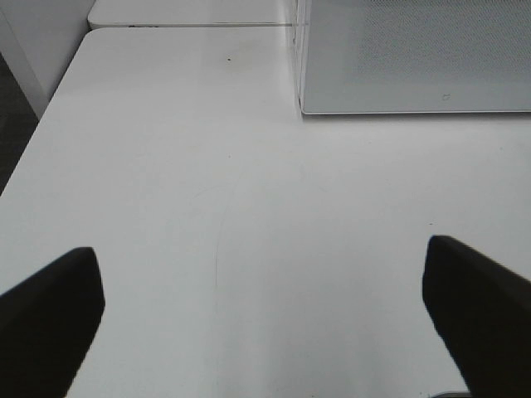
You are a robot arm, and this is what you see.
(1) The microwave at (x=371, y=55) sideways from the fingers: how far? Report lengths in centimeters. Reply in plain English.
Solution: For the fingers to line up with the microwave at (x=371, y=55), the hand should shift 13 cm right.
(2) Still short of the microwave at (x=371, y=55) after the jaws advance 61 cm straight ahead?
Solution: no
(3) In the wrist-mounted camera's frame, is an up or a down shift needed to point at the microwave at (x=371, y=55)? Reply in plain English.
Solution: For the jaws to point directly at the microwave at (x=371, y=55), the camera frame direction is up.
